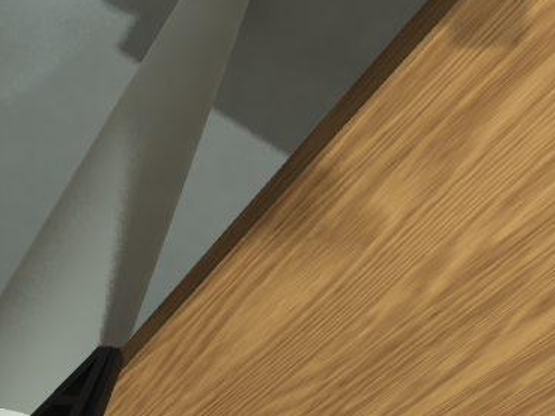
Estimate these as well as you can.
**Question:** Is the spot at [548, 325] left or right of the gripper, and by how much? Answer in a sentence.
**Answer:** Compared with the fingertips, the spot at [548, 325] sits off to the side by 3.9 inches to the right.

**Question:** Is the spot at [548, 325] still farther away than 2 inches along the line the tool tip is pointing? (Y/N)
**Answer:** Y

